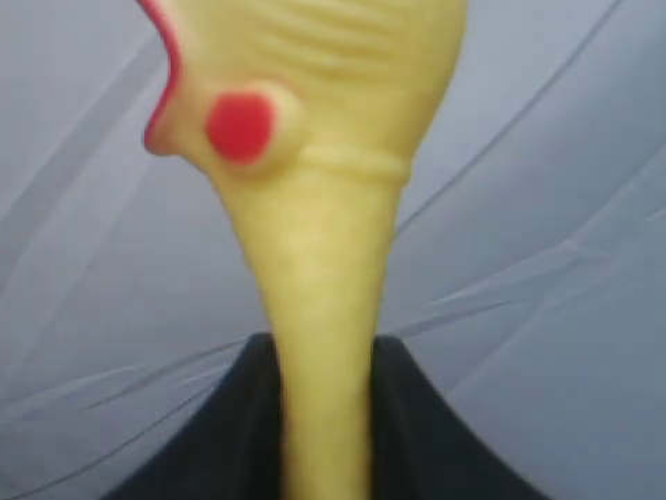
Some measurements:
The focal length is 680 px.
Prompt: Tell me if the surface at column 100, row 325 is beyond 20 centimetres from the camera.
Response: Yes.

